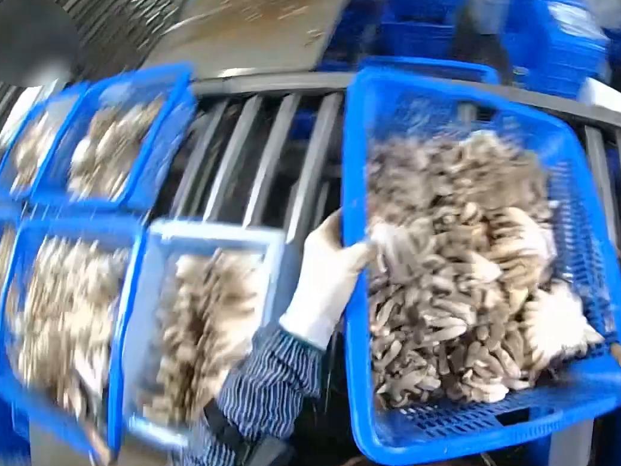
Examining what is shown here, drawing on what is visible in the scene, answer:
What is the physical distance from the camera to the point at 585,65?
3.976 feet

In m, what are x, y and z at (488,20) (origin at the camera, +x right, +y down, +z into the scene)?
(1.033, -1.436, 1.892)

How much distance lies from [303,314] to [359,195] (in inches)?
6.56

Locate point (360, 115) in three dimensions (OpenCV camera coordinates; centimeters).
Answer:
(6.7, -17.3, 52.0)

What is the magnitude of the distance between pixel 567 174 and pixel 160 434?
96.7cm

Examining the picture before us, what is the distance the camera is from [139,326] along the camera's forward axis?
0.647 m

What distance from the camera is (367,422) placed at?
35.3 centimetres

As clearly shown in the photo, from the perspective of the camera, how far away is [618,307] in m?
0.433

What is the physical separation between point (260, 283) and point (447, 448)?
1.267ft

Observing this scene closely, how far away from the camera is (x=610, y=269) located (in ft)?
1.527

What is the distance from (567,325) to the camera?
0.458 meters

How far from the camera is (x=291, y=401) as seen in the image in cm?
35.9

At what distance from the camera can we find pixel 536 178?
22.67 inches

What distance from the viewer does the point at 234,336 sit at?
0.585 meters

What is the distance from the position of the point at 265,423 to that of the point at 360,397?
0.352ft

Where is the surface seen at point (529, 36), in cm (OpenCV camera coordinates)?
(104.2, -107.6, 146.0)
